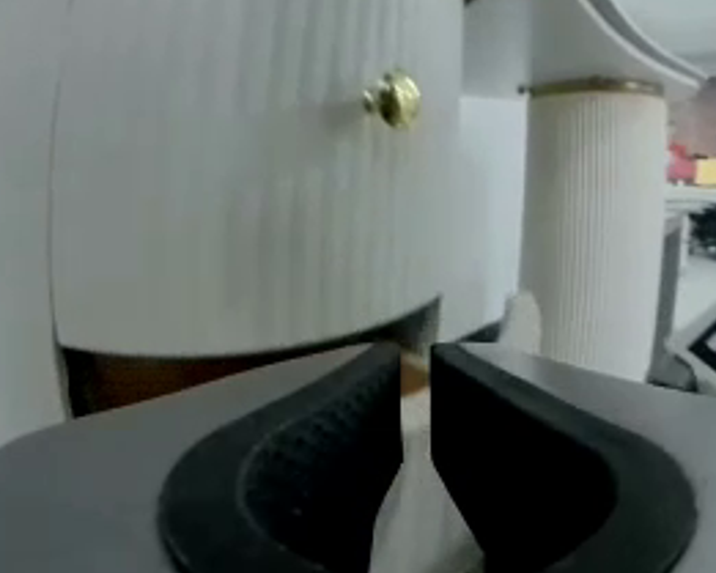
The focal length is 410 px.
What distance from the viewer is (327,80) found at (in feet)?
0.55

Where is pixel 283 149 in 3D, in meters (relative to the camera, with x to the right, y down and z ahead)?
(-0.032, -0.056, 0.167)

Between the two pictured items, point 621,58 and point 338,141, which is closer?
point 338,141

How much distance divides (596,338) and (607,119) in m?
0.40

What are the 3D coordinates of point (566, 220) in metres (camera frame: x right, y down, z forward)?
(0.369, -0.101, 0.679)

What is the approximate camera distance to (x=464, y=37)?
1.454ft

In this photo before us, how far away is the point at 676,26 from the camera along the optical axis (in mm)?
3125

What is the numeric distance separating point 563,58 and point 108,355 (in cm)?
62.1

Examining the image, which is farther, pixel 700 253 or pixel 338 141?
pixel 700 253

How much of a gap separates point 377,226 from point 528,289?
659 millimetres

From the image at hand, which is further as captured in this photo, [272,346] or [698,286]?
[698,286]

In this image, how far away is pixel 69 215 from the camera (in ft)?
0.50

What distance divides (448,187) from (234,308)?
0.15m

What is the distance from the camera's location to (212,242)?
0.17 m

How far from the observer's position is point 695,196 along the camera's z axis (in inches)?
110.21

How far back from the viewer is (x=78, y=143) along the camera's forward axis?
5.70 inches

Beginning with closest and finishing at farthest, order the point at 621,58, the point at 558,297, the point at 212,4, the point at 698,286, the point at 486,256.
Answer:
the point at 212,4 < the point at 621,58 < the point at 558,297 < the point at 486,256 < the point at 698,286

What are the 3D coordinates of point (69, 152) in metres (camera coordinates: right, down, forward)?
(-0.117, -0.046, 0.146)

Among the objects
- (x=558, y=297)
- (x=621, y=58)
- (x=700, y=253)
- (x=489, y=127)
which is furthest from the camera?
(x=700, y=253)

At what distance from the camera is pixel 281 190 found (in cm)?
17.2

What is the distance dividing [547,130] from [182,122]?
70.6cm

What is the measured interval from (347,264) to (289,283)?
0.098 feet

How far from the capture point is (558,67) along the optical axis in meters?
0.53
